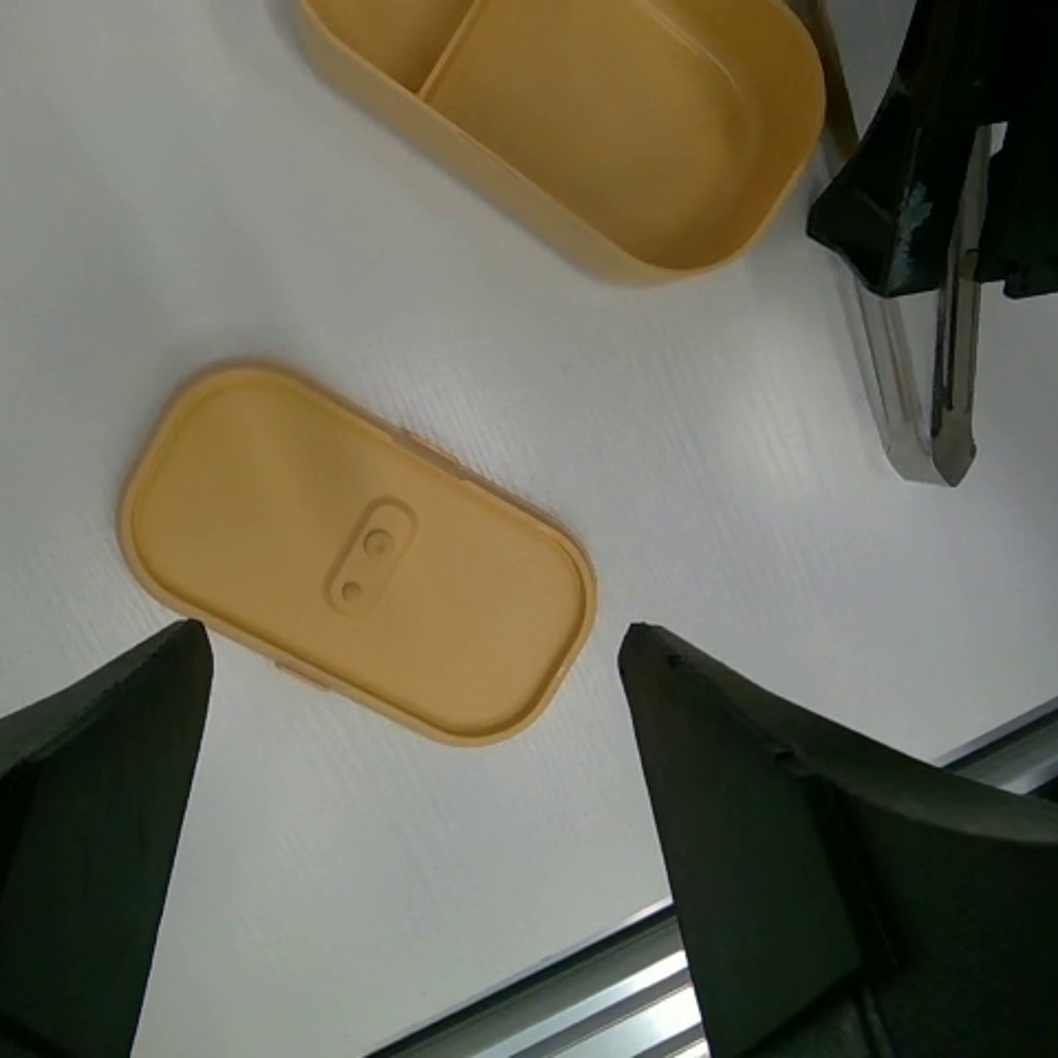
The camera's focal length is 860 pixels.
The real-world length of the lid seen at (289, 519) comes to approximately 7.2 inches.
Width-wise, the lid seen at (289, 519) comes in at 4.0 inches.
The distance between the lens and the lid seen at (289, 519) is 12.8 inches.
